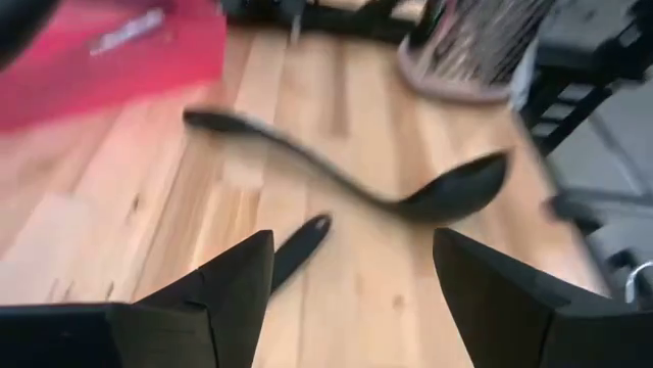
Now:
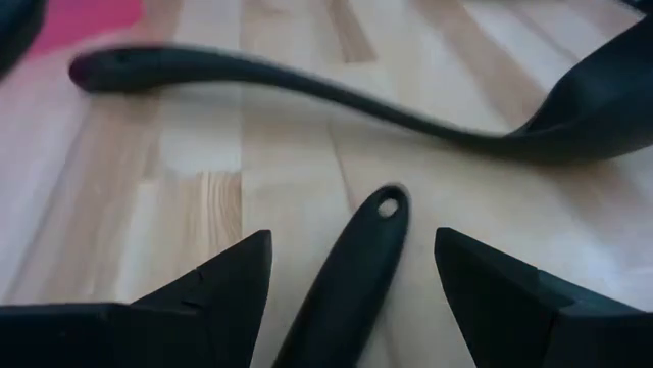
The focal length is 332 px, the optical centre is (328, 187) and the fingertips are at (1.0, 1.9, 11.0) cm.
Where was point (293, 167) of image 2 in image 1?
[285, 194]
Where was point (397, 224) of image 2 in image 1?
[321, 232]
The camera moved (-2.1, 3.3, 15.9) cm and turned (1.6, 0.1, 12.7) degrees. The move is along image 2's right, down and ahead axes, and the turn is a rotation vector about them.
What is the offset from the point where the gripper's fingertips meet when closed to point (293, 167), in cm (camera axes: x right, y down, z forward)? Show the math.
Same point in image 1: (285, 194)
Lens distortion: too large to triangulate
Depth by eye ~ 15.0 cm
Right of the camera = (x - centre x) * depth / focal length = (293 - 328) * 15.0 / 332 = -1.6 cm
Down from the camera = (y - centre y) * depth / focal length = (167 - 187) * 15.0 / 332 = -0.9 cm
Offset = (right, down, depth) - fingertips = (-1.6, -0.9, 15.0) - (1.0, 1.9, 11.0) = (-2.6, -2.8, 4.0) cm
Is that point where the fingertips would close? no
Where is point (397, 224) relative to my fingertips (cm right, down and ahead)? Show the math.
Same point in image 1: (321, 232)
Lens distortion: small
With the camera's turn undone = (321, 232) rotated by (-1.6, -0.1, -12.7) degrees = (332, 242)
Disparity in x = 332 - 397 = -65 px
Pixels from centre = 332 - 328 = 4 px
Depth = (focal length * move right - pixels from centre * move ahead) / disparity = (332 * (-2.1) - 4 * 15.9) / (-65) = (-697.2 - 63.6) / (-65) = -760.8 / (-65) = 11.7 cm
Right of the camera = (x - centre x) * depth / focal length = (397 - 328) * 11.7 / 332 = 2.4 cm
Down from the camera = (y - centre y) * depth / focal length = (224 - 187) * 11.7 / 332 = 1.3 cm
Offset = (right, down, depth) - fingertips = (2.4, 1.3, 11.7) - (1.0, 1.9, 11.0) = (1.4, -0.6, 0.7) cm
Is that point where the fingertips would close? maybe
